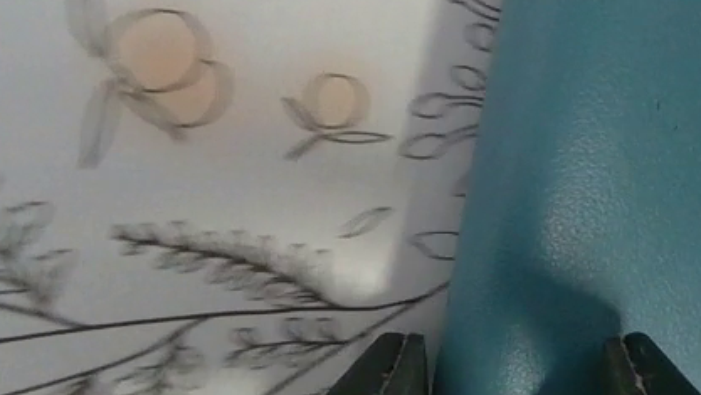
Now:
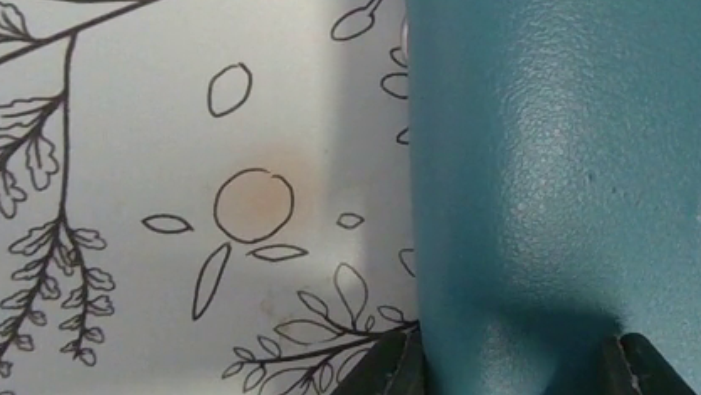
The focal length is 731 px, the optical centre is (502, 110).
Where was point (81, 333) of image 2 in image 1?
out of view
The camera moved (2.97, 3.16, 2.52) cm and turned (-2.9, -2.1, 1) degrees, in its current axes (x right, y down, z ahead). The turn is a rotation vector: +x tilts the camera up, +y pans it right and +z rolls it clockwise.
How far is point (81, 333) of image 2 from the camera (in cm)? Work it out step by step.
In image 1: out of view, so can't triangulate
Estimated depth ≈ 7.8 cm
